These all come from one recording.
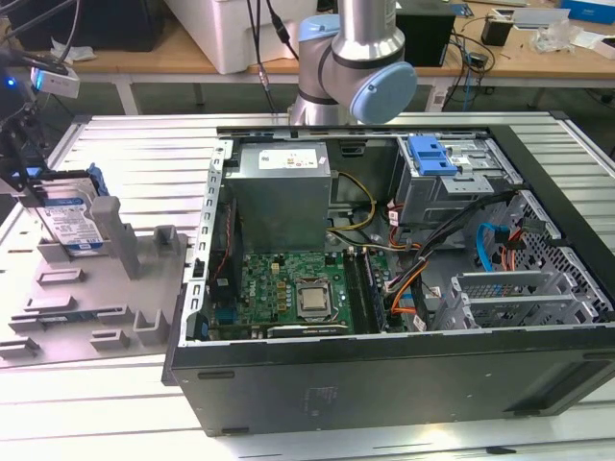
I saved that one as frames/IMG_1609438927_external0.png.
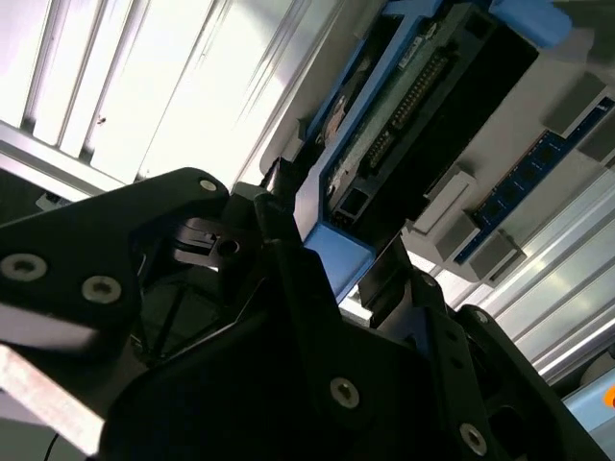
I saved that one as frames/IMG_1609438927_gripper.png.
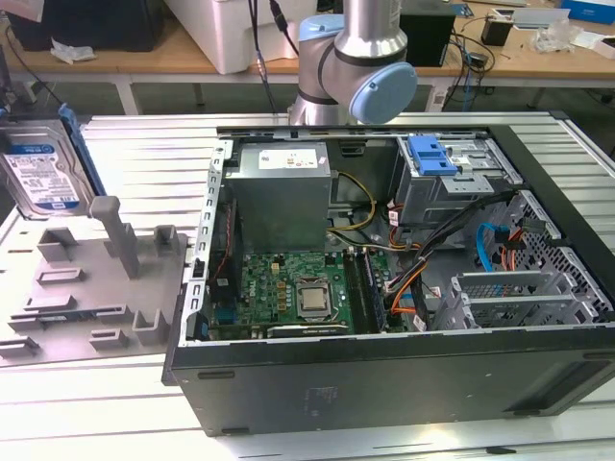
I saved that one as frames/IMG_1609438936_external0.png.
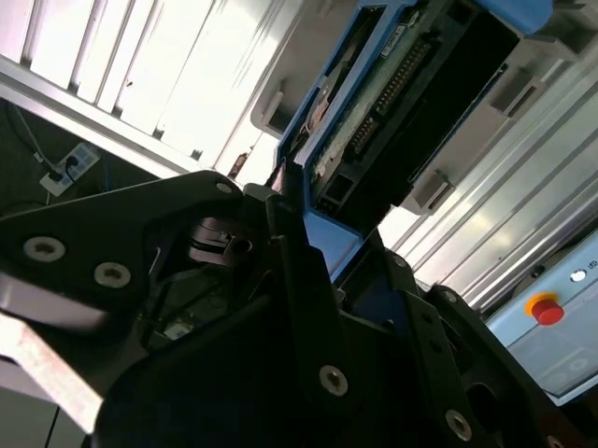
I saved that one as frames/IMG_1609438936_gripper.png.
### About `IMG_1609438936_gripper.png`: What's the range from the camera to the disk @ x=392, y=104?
roughly 0.11 m

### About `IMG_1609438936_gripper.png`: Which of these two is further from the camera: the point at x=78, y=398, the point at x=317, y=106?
the point at x=317, y=106

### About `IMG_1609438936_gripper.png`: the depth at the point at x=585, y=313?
roughly 0.44 m

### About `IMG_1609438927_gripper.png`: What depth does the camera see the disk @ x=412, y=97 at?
roughly 0.10 m

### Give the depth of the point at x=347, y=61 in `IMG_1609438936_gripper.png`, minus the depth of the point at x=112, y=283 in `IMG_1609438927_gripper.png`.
0.11 m

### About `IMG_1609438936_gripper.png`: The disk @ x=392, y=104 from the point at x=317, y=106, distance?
roughly 0.09 m

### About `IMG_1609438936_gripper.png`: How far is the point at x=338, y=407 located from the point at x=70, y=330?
roughly 0.05 m

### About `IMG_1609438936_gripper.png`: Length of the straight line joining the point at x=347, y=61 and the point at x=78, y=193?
roughly 1.34 m

